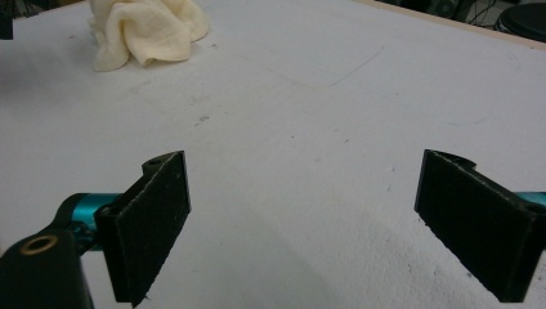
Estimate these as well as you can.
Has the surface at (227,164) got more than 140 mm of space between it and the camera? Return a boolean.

true

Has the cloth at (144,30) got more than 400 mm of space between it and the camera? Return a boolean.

false

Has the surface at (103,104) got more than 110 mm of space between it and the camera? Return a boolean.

true

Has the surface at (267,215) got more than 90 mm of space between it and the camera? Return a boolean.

true

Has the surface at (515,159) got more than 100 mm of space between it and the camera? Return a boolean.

true

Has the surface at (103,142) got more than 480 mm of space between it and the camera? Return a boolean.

false

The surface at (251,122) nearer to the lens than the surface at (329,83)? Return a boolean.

true

